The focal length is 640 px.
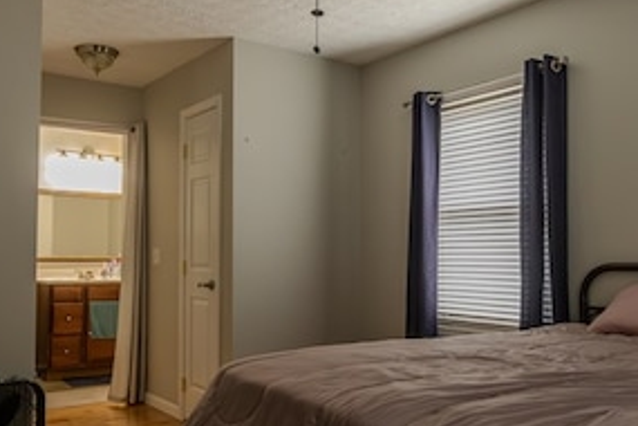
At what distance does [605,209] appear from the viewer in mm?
3131

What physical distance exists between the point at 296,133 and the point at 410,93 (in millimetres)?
807

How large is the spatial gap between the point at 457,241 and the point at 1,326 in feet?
8.46

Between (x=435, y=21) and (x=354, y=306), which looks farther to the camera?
(x=354, y=306)

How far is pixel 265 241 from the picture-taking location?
161 inches

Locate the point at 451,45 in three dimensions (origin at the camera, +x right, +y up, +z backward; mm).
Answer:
(821, 1029, -4002)

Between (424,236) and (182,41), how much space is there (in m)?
1.99

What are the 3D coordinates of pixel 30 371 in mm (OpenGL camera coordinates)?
(-1488, -818, -3249)

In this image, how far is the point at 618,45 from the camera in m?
3.12

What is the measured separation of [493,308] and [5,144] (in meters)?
2.78

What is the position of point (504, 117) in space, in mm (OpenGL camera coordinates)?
(1052, 533, -3632)

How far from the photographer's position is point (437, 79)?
13.4 feet

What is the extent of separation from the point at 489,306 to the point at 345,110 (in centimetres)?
178

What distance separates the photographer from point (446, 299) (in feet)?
12.9

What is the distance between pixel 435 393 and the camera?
1372 mm

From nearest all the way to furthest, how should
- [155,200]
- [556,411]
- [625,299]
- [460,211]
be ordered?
[556,411] < [625,299] < [460,211] < [155,200]

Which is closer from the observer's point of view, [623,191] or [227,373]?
[227,373]

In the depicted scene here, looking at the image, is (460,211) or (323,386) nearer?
(323,386)

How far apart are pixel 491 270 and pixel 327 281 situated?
119 centimetres

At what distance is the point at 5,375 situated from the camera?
3.18 metres

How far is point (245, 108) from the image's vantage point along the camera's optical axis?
4.10m

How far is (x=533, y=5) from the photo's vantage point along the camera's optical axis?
3524 mm

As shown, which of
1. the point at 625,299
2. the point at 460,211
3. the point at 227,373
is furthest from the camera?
the point at 460,211
